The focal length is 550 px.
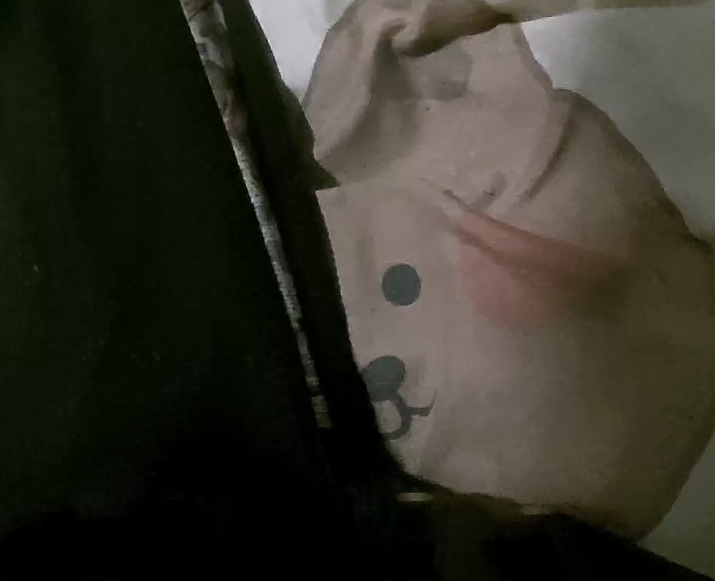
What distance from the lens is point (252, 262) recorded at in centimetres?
14.3

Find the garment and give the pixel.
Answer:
(111, 225)

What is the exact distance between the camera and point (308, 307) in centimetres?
13.5

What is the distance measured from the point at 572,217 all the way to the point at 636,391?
0.041m

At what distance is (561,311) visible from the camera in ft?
0.385

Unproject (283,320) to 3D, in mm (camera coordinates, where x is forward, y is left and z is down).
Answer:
(138, 19, 7)

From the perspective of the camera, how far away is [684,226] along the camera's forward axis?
10.1cm

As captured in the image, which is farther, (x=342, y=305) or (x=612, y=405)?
(x=342, y=305)

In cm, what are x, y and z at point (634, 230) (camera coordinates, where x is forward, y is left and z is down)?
(10.9, -6.0, -1.4)

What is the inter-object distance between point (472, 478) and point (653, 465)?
0.147ft

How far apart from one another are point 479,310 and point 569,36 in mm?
73

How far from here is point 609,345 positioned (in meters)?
0.109

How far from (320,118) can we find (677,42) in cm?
10.1

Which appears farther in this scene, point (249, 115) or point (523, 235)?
point (249, 115)

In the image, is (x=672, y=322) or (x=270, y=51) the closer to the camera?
(x=672, y=322)

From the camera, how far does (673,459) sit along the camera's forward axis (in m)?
0.096

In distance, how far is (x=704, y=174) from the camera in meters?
0.098

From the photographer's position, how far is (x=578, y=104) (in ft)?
0.391

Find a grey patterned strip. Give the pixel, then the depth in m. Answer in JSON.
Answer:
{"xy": [208, 59], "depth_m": 0.168}
